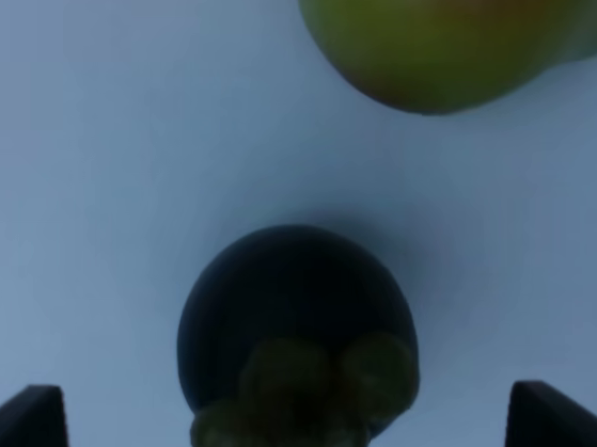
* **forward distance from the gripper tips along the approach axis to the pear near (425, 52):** 0.040 m
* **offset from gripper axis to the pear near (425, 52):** 0.028 m to the right / 0.062 m up
